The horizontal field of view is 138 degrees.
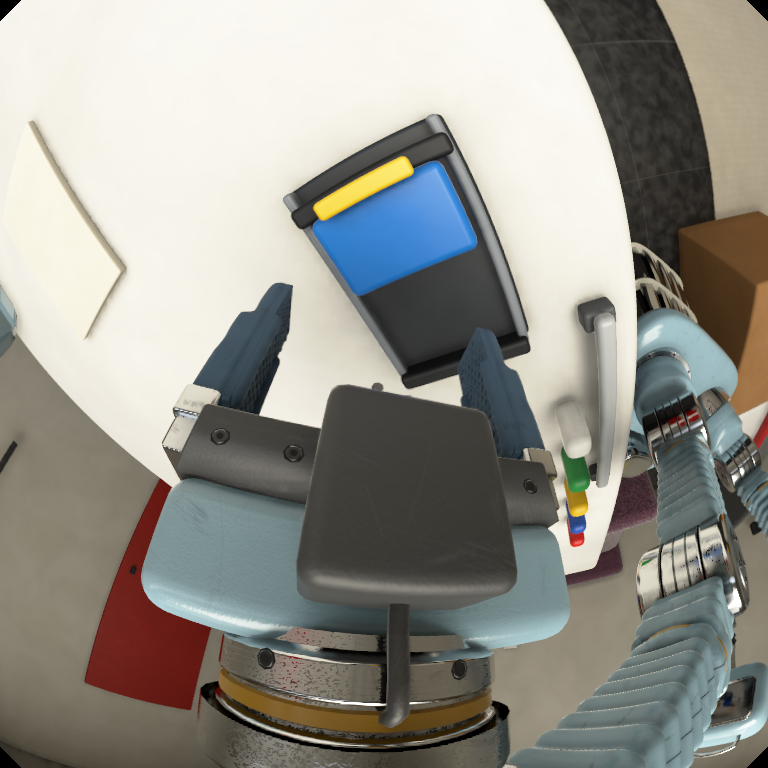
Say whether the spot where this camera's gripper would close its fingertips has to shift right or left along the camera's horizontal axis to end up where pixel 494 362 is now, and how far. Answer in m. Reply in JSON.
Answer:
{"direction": "right", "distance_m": 0.049}

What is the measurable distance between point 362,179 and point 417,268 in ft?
0.22

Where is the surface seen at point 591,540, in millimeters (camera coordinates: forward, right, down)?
(573, 487, 367)

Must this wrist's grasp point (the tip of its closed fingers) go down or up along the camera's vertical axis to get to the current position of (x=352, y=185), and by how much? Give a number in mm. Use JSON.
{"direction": "up", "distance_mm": 78}

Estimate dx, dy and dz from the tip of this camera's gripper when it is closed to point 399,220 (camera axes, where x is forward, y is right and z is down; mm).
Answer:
(13, 10, -67)

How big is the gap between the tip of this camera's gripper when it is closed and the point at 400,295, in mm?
88

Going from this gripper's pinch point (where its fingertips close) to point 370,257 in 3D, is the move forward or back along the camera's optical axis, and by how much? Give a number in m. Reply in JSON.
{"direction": "forward", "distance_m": 0.031}

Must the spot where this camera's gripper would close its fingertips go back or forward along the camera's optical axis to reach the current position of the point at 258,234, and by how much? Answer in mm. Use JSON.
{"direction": "forward", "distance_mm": 61}

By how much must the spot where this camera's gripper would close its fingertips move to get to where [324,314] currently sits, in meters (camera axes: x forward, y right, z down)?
(0.107, -0.049, -0.031)

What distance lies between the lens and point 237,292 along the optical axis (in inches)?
10.05

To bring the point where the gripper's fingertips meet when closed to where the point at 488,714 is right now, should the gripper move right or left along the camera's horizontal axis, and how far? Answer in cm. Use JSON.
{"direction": "right", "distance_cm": 2.2}

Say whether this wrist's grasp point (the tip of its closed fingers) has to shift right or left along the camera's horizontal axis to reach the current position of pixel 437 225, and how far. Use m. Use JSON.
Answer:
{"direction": "right", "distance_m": 0.032}

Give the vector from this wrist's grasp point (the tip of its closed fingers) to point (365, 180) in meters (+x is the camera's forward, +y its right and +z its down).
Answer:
(-0.012, -0.008, -0.079)

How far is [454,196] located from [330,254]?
0.277 feet

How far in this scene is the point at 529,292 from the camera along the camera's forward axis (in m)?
0.22

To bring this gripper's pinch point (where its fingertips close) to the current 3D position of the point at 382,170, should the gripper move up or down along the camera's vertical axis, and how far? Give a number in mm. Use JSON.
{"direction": "up", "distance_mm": 82}

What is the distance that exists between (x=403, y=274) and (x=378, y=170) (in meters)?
0.07

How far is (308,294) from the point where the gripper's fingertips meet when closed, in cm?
12.2

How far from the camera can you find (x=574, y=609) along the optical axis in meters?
1.56

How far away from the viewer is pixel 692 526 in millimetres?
176
